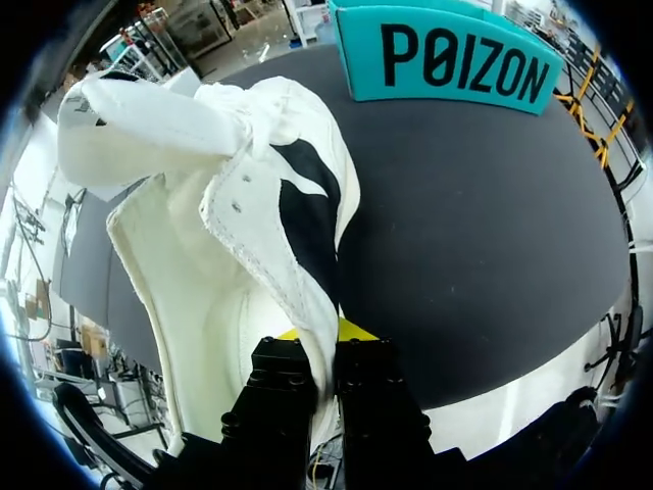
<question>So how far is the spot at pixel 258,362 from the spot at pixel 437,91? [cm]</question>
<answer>Around 37.8 cm.</answer>
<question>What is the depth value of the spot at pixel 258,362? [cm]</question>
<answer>Around 7.3 cm.</answer>
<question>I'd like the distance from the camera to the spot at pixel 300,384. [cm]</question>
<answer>I'd estimate 6.5 cm.</answer>
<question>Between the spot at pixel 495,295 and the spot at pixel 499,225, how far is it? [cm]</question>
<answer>Just about 7.9 cm.</answer>
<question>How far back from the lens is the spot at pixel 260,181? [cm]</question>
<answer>Its depth is about 8.3 cm.</answer>
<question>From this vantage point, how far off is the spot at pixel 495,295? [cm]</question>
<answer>Estimated at 16.8 cm.</answer>
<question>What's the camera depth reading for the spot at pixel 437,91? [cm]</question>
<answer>Maybe 24.1 cm.</answer>
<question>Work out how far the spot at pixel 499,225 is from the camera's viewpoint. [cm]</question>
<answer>18.7 cm.</answer>
